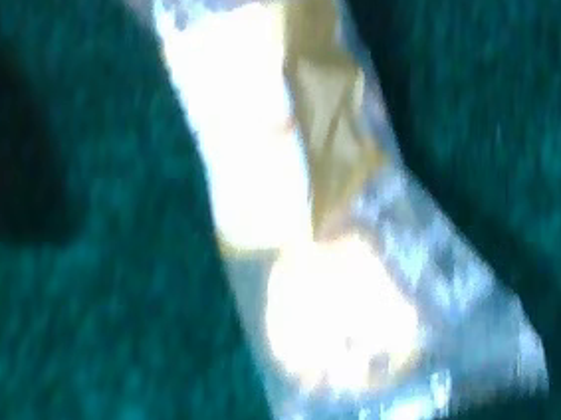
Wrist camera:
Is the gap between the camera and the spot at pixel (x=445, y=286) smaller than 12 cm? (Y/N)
N.
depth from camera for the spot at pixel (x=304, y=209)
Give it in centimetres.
Estimated at 21.8 cm.
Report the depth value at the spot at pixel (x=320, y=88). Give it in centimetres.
Around 21.8 cm.
